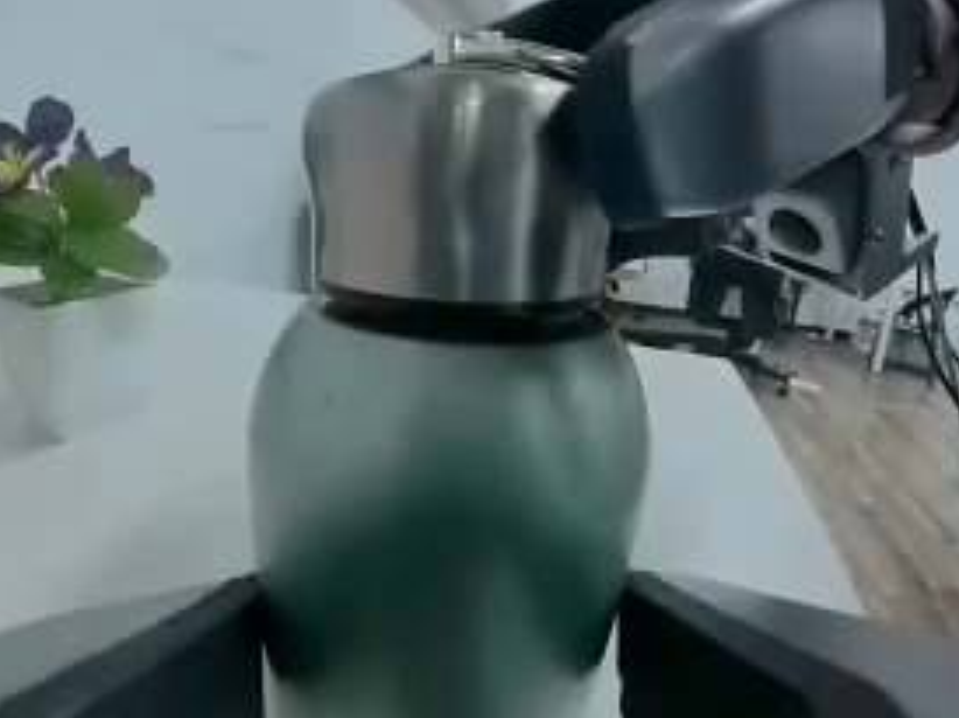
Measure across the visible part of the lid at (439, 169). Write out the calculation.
True span ≈ 3.4 cm
Opposite edges: (309, 169), (568, 169)
Span in pixels = 568 - 309 = 259 px
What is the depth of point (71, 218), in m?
0.191
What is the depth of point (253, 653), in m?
0.075
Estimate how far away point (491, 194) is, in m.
0.061
